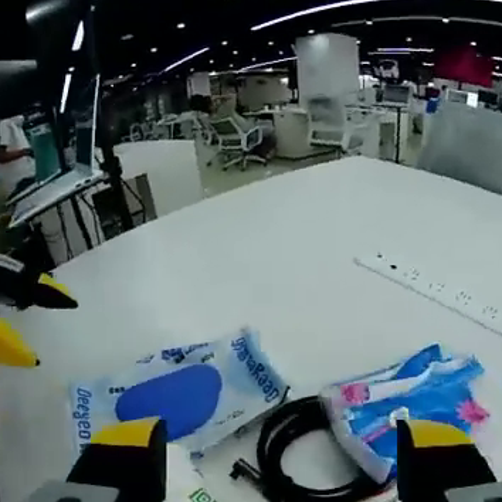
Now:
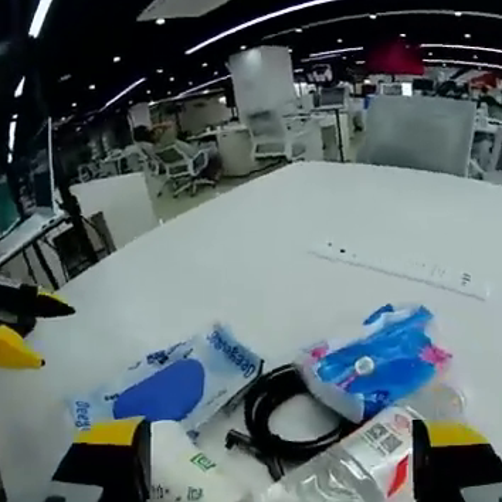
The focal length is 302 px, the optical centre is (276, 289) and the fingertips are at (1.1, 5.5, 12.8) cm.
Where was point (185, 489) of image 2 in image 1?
out of view
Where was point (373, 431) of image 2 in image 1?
out of view
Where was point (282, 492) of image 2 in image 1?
out of view
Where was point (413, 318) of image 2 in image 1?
[462, 371]
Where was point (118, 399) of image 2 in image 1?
[123, 394]
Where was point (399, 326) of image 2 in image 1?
[445, 379]
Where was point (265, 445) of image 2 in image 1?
[274, 485]
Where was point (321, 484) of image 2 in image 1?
out of view
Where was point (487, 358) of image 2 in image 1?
out of view
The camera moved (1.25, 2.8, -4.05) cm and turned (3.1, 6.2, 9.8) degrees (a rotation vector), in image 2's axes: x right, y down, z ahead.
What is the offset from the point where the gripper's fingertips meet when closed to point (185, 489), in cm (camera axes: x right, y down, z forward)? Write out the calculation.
Match in image 1: out of view, so can't triangulate
Estimated depth ~ 15.9 cm
Right of the camera ~ -6.0 cm
Down from the camera ~ 13.2 cm
From the fingertips = (right, down, depth) - fingertips = (-6.0, 13.2, 15.9) - (1.1, 5.5, 12.8) = (-7.1, 7.7, 3.1) cm
Between the fingers? no
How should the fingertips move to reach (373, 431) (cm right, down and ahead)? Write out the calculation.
Match in image 1: out of view, so can't triangulate
Estimated depth ~ 18.0 cm
Right of the camera ~ 6.5 cm
Down from the camera ~ 9.6 cm
From the fingertips = (right, down, depth) - fingertips = (6.5, 9.6, 18.0) - (1.1, 5.5, 12.8) = (5.4, 4.1, 5.2) cm
Between the fingers? no
